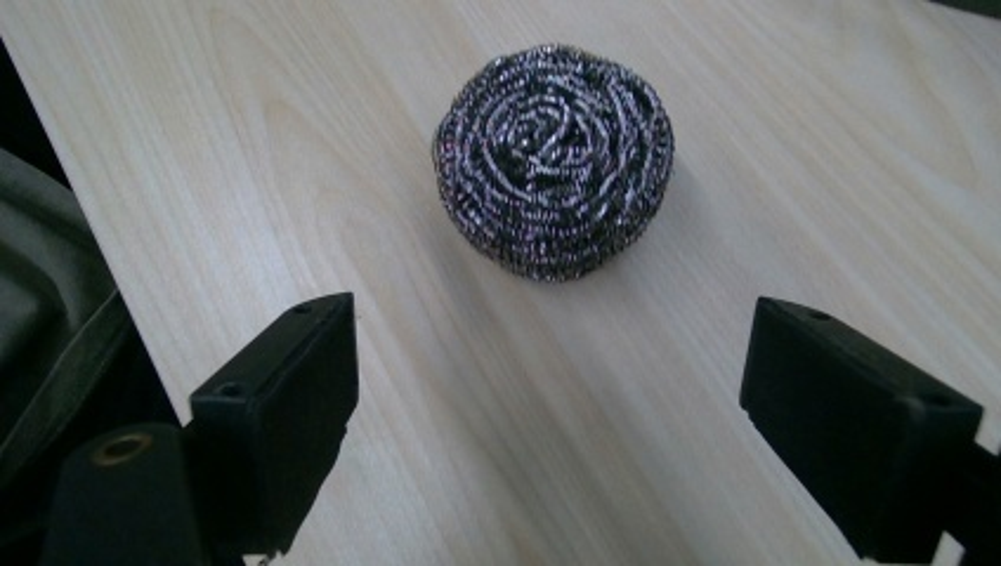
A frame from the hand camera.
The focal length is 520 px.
**Question:** Guess how far the scrubber is from the lens. I need it in cm. Round it. Format: JSON
**Answer:** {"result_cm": 12}

**Question:** The scrubber width? I need it in cm. Round it. Format: JSON
**Answer:** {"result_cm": 6}

